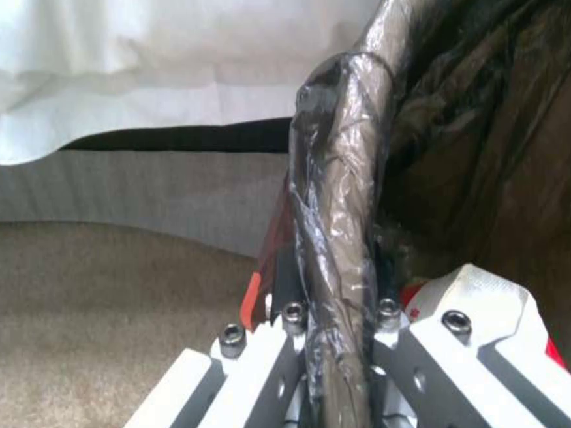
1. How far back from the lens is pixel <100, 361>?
About 41.0 cm.
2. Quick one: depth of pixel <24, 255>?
About 47.8 cm.
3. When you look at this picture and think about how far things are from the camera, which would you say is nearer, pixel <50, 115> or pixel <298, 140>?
Pixel <298, 140>.
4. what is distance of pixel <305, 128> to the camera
About 13.2 cm.
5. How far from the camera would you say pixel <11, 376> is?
About 39.1 cm.
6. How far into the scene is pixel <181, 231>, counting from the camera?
About 49.4 cm.
